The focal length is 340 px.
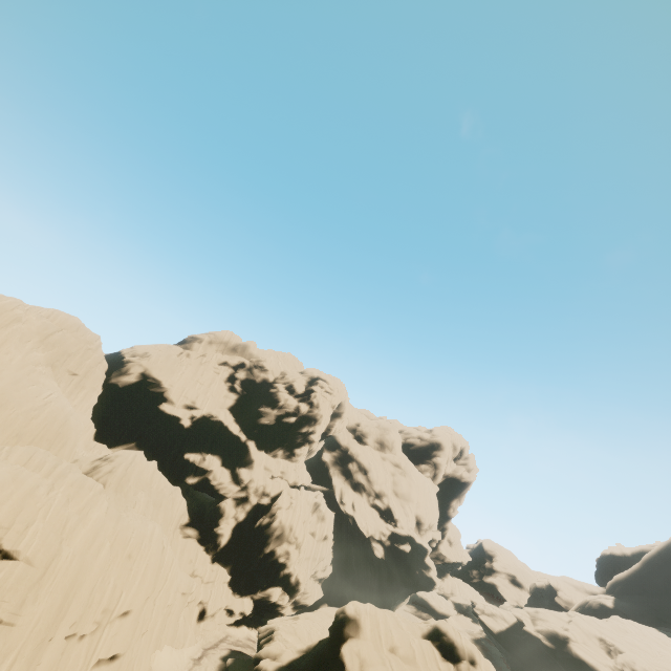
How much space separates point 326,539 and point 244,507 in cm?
1728

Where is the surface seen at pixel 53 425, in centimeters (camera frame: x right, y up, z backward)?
(-2597, -827, -3095)

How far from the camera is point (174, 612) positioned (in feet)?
108

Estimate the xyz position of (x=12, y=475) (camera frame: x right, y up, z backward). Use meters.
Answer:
(-20.92, -9.05, -21.70)

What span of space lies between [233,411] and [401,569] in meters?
39.3

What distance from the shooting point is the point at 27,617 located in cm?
1753

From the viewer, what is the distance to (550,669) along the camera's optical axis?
150 ft

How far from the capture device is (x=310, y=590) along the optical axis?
5066 cm

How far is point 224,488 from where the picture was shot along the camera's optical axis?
46.9 m

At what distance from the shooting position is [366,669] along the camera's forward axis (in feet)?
73.5

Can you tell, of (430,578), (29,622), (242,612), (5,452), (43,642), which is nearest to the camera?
(29,622)

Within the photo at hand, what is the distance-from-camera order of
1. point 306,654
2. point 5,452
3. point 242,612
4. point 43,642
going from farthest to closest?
point 242,612, point 306,654, point 5,452, point 43,642

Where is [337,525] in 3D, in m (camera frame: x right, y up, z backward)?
(0.28, -34.47, -60.78)

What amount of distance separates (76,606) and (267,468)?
31.3m

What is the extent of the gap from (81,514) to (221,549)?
24.3m

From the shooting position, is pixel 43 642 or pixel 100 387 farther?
pixel 100 387

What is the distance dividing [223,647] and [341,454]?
43.6 m

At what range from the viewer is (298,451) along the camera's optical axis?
55719 mm

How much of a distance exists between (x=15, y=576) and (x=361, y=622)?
22.2 meters

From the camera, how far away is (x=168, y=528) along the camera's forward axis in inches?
1550

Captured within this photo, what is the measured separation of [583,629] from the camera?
47594 millimetres

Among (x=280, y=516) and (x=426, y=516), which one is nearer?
(x=280, y=516)

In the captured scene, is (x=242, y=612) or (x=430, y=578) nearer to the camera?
(x=242, y=612)
